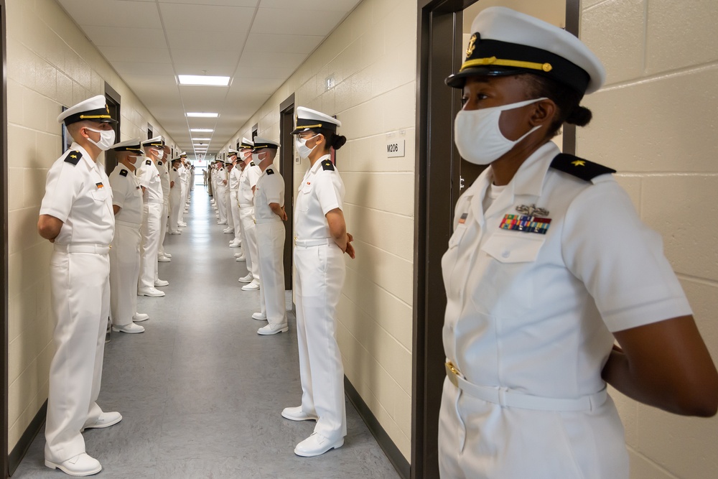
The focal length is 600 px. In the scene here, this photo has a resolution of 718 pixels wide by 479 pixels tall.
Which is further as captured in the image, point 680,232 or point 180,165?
point 180,165

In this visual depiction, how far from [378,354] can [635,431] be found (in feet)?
7.39

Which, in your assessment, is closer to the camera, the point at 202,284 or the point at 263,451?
the point at 263,451

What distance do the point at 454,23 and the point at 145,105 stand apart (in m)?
8.75

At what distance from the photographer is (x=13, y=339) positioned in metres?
3.05

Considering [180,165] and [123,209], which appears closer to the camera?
[123,209]

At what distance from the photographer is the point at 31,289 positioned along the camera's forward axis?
3.40 meters

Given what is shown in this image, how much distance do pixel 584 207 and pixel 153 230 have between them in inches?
272

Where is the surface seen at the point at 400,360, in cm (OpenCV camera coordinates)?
(22, 64, 320)

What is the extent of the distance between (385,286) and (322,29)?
2337mm

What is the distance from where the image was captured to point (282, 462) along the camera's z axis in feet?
10.5

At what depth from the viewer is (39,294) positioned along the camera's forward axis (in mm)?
3582

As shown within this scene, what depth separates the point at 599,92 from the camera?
155 cm

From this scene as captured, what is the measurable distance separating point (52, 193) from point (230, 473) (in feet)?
5.42

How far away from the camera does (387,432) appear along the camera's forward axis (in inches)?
133

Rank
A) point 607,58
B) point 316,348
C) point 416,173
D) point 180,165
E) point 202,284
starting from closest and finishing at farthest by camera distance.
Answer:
point 607,58
point 416,173
point 316,348
point 202,284
point 180,165

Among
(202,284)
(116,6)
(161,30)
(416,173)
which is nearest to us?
(416,173)

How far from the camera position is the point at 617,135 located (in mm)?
1490

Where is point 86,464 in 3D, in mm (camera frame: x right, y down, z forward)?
(-1373, 1132, 3033)

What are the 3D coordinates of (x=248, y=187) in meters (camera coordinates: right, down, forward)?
(-1.50, -0.71, 8.20)

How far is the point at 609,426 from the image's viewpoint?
1198 millimetres

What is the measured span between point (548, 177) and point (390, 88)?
2.17 meters

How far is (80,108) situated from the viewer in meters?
3.22
